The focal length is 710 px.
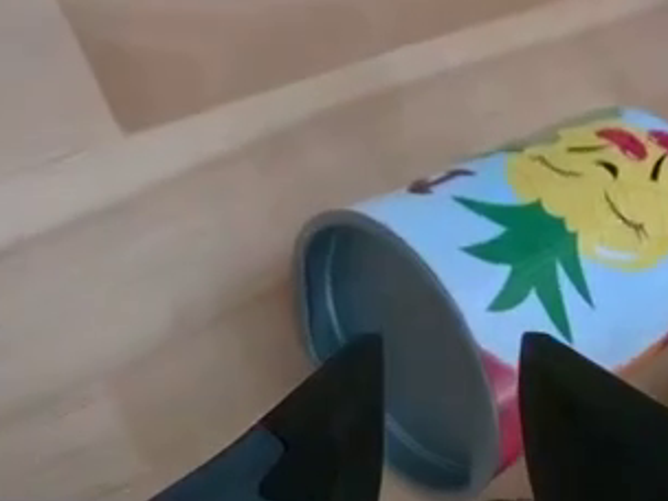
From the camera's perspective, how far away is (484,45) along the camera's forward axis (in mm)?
217

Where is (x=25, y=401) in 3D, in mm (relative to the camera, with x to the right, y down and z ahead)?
(-61, 30, 146)

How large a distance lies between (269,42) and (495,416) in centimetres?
11.2

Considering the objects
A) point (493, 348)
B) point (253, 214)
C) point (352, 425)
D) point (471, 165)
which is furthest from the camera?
point (253, 214)

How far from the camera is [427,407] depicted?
146 millimetres

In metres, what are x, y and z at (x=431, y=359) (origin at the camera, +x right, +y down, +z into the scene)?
(0.020, 0.022, 0.141)

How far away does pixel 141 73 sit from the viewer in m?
0.168

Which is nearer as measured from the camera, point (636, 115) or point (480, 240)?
point (480, 240)

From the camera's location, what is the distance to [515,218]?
133 mm

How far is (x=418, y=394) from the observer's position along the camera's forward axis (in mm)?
147

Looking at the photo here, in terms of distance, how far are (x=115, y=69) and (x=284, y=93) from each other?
0.136 ft

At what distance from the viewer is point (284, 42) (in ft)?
0.610

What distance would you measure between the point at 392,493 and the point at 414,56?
0.393ft

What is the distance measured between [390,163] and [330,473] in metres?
0.138

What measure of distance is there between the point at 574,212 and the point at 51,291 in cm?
10.8

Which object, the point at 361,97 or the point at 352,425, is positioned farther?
the point at 361,97

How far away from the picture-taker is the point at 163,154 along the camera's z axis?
0.547ft

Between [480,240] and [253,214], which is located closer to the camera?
[480,240]

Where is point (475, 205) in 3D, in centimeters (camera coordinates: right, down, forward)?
(2.7, -0.9, 13.4)

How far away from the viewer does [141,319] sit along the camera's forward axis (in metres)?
0.158

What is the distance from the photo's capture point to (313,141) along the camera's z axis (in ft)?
0.606

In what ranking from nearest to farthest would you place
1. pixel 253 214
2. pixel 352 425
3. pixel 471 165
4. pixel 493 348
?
1. pixel 352 425
2. pixel 493 348
3. pixel 471 165
4. pixel 253 214

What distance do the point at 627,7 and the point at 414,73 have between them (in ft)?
0.343
